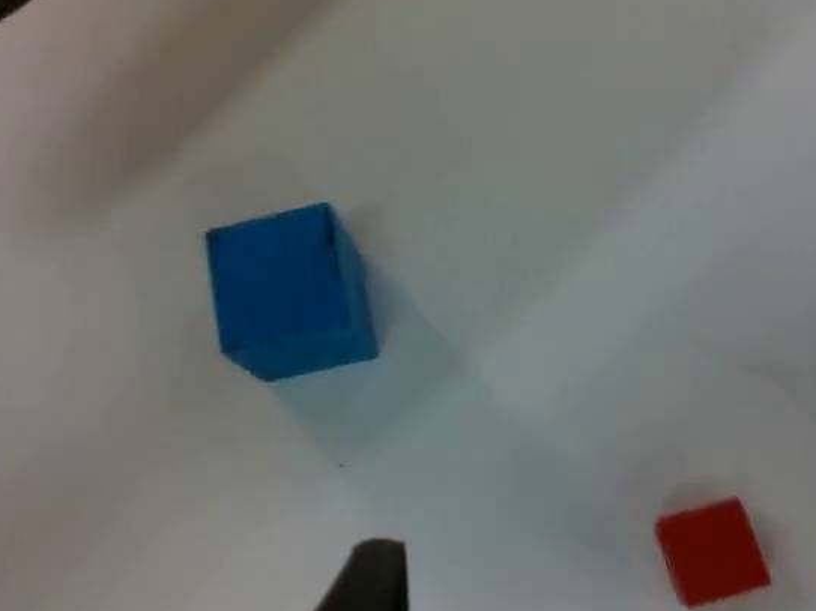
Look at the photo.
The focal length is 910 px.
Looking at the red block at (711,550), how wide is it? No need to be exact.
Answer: 3 centimetres.
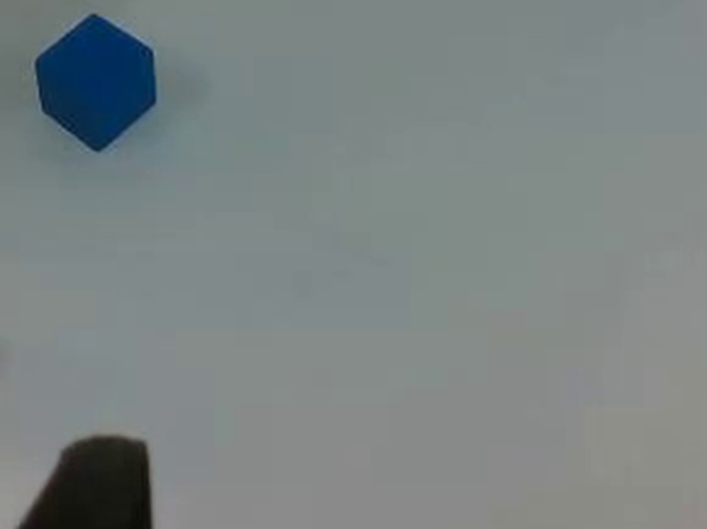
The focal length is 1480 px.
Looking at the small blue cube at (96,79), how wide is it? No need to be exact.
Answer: 4 centimetres.
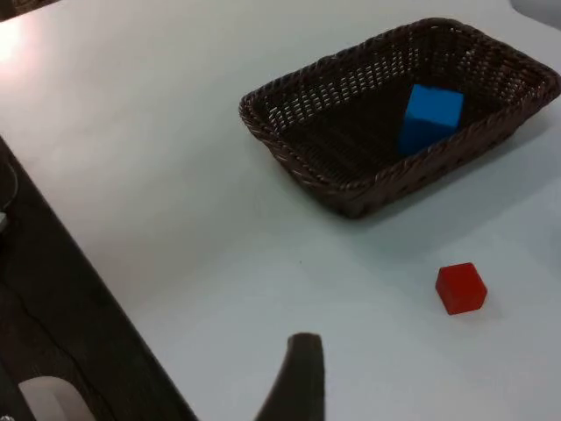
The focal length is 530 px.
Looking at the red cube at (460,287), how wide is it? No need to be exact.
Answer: 4 centimetres.
